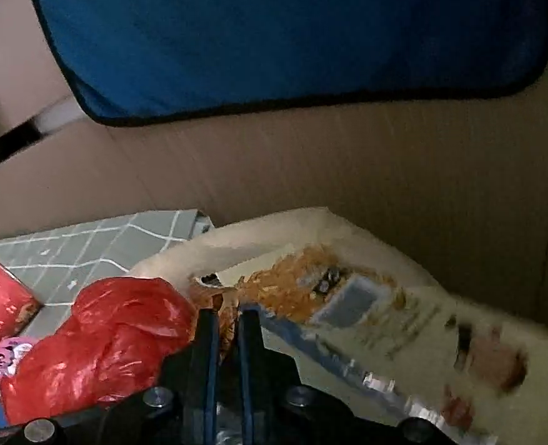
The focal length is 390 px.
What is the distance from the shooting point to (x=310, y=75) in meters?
0.240

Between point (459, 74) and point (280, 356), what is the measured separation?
0.679 feet

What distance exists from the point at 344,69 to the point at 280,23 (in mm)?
50

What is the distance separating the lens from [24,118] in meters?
0.328

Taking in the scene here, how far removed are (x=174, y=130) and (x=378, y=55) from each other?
0.170 metres

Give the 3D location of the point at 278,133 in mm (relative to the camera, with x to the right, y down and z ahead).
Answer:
(4, -65, 281)

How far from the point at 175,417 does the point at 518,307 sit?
37.1cm

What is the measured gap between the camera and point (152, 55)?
0.817 ft

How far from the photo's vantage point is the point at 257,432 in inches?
2.84

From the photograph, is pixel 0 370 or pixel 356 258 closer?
pixel 356 258

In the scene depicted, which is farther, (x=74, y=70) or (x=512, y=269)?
(x=512, y=269)

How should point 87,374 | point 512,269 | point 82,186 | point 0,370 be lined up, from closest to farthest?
point 87,374
point 0,370
point 512,269
point 82,186

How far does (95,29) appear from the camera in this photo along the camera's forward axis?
9.42 inches

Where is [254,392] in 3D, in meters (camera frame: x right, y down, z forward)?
(-0.004, 0.039, 0.083)

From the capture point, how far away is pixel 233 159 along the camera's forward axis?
30.5 cm

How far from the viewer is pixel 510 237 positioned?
282mm

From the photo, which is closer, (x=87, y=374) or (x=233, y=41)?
(x=87, y=374)

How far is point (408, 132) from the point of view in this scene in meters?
0.254

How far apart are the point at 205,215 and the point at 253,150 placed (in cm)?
8.7

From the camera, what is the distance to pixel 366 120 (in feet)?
0.844

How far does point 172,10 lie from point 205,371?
0.228 metres

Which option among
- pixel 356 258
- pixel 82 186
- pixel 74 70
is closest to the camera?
pixel 356 258

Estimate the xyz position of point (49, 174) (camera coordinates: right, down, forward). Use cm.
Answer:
(-24.4, -5.3, 37.2)
